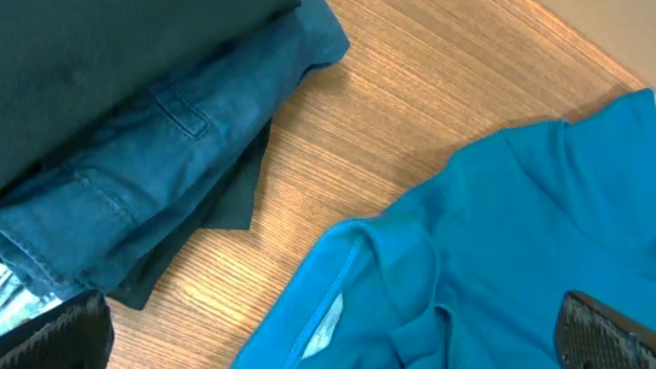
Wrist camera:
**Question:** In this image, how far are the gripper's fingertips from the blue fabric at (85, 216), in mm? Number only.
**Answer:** 156

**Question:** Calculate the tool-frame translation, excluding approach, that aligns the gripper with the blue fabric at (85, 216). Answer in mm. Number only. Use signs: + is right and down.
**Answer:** (-112, 44)

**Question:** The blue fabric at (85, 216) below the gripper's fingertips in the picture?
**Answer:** no

